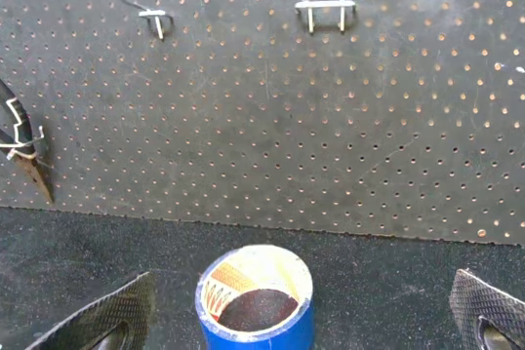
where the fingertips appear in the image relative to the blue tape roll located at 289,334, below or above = above
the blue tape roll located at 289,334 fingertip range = 13 centimetres
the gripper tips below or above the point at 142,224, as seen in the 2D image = below
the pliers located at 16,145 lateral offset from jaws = 34 centimetres left
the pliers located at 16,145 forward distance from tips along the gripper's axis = 26 centimetres
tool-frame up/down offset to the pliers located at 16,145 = 7 centimetres down
